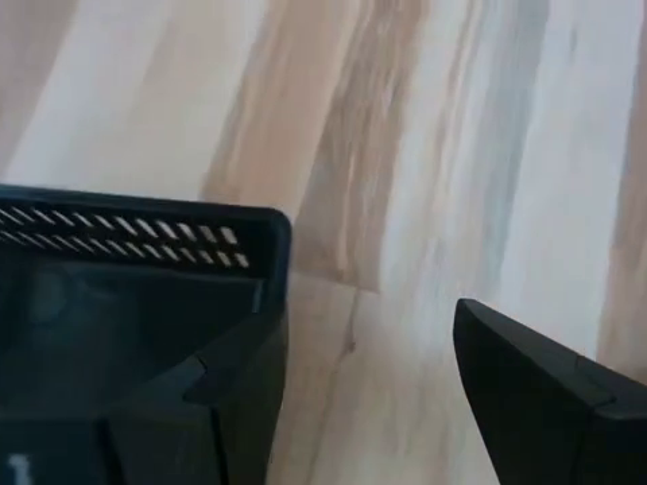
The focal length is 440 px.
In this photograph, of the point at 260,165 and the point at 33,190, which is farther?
the point at 260,165

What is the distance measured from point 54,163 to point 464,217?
0.600ft

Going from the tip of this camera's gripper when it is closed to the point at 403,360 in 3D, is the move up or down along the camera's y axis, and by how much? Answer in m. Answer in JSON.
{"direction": "down", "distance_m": 0.028}

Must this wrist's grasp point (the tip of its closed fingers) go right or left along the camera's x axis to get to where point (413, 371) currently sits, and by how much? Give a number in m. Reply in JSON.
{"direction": "right", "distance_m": 0.024}

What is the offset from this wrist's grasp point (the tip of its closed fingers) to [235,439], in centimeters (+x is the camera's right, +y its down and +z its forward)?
(-2.5, 1.1, -4.3)

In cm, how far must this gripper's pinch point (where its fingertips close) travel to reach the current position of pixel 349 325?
7.1

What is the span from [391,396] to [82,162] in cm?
16.7

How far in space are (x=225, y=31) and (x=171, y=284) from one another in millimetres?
123

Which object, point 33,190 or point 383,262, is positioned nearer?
point 33,190

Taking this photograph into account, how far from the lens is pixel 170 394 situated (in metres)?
0.060

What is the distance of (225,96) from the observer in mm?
202

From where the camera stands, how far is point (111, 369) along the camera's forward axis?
0.174 m

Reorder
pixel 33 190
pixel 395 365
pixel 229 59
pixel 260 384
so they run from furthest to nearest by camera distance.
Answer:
pixel 229 59
pixel 395 365
pixel 33 190
pixel 260 384

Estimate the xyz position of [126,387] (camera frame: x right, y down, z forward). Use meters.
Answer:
(-0.078, 0.058, 0.173)

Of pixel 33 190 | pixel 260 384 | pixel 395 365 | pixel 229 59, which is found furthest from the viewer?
pixel 229 59

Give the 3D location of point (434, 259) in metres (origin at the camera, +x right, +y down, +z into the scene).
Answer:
(0.047, 0.007, 0.183)

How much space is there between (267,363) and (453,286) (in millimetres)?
118

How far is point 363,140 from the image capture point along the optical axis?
19.6 cm

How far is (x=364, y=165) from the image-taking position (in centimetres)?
19.3

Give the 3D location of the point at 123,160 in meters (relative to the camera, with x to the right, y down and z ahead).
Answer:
(-0.089, -0.036, 0.195)

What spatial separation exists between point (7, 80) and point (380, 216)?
0.186 meters

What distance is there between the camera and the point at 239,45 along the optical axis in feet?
0.681

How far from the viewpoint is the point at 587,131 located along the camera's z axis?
0.641ft

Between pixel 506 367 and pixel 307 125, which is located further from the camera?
pixel 307 125

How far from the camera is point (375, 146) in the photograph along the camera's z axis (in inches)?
7.68

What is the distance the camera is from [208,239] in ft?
0.486
